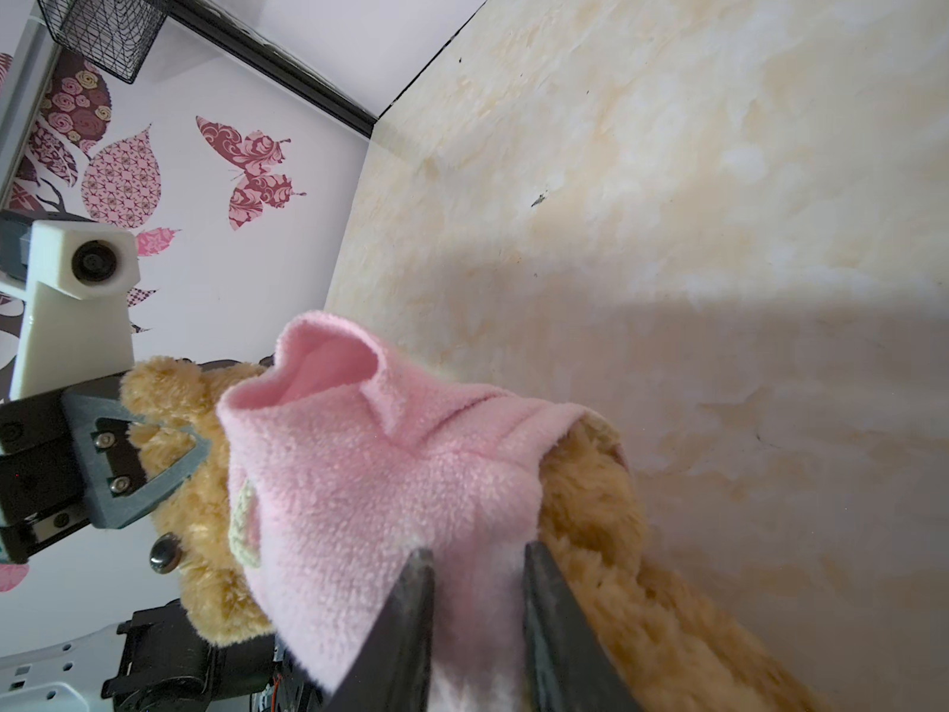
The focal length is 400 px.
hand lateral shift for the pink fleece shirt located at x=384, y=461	2.4 centimetres left.
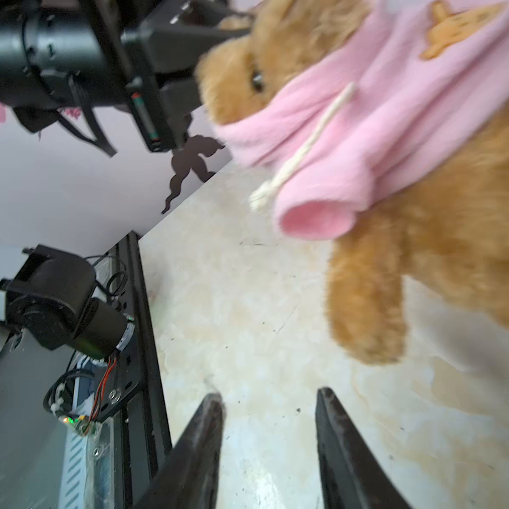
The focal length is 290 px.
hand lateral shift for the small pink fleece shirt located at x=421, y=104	6.0 centimetres right.
